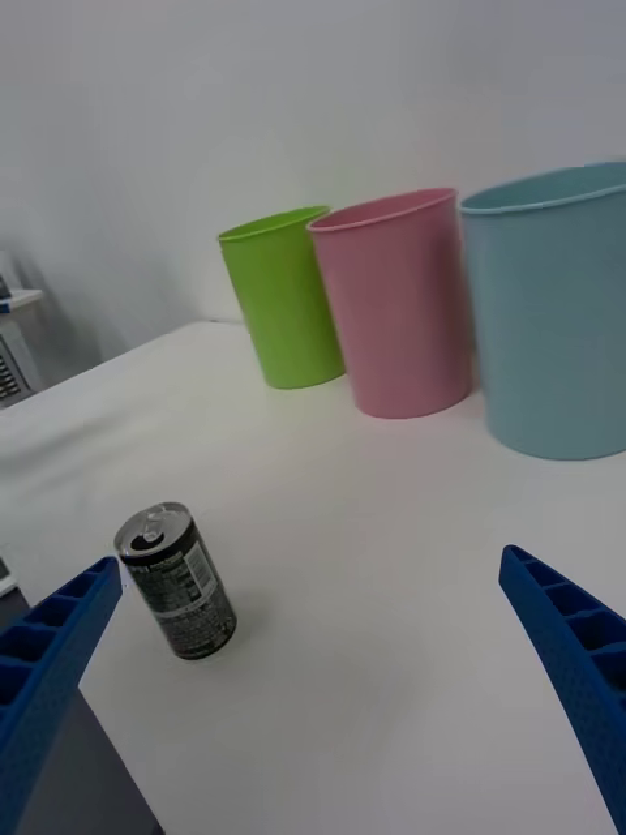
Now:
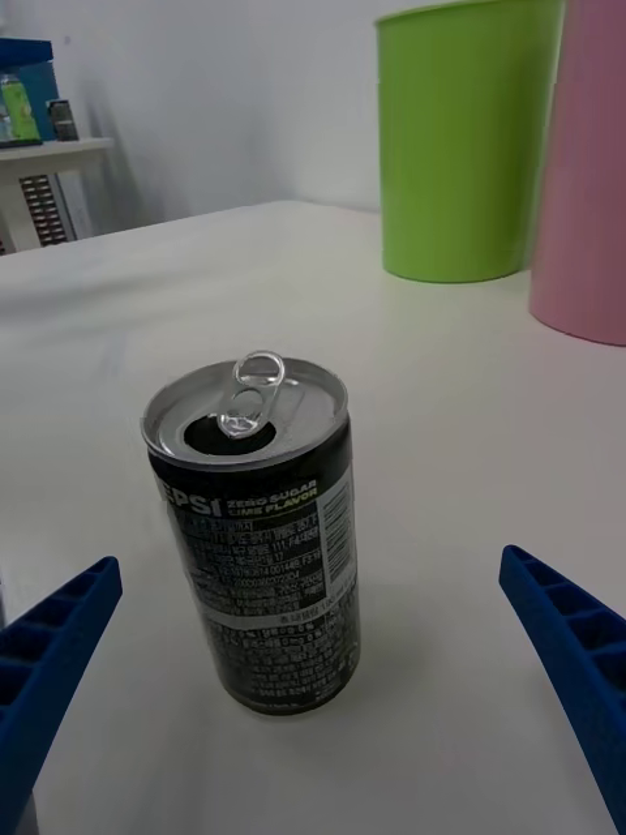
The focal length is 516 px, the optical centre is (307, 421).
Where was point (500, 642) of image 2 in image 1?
[300, 604]
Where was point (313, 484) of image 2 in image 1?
[180, 552]
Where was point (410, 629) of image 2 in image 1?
[260, 609]
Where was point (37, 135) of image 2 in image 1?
out of view
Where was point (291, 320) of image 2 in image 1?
[201, 440]
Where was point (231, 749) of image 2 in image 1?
[181, 676]
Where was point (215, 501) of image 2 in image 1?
[146, 566]
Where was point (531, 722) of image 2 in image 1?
[307, 632]
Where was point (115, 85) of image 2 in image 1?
[35, 244]
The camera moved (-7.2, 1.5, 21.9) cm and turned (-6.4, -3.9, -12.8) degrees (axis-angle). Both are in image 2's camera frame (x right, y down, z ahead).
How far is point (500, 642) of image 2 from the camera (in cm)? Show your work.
Same point in image 1: (300, 604)
Lens distortion: small
With the camera's turn undone = (300, 604) rotated by (6.4, 3.9, 12.8) degrees = (302, 540)
Disparity in x = 302 - 500 = -198 px
Pixels from centre = 302 - 307 = -5 px
Depth = (focal length * move right - pixels from centre * move ahead) / disparity = (516 * (-7.2) - (-5) * 21.9) / (-198) = (-3715.2 - (-109.5)) / (-198) = -3605.7 / (-198) = 18.2 cm
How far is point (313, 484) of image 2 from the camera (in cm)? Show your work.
Same point in image 1: (180, 552)
Lens distortion: small
With the camera's turn undone = (180, 552) rotated by (6.4, 3.9, 12.8) degrees = (200, 465)
Disparity in x = 200 - 313 = -113 px
Pixels from centre = 200 - 307 = -107 px
Depth = (focal length * move right - pixels from centre * move ahead) / disparity = (516 * (-7.2) - (-107) * 21.9) / (-113) = (-3715.2 - (-2343.3)) / (-113) = -1371.9 / (-113) = 12.1 cm
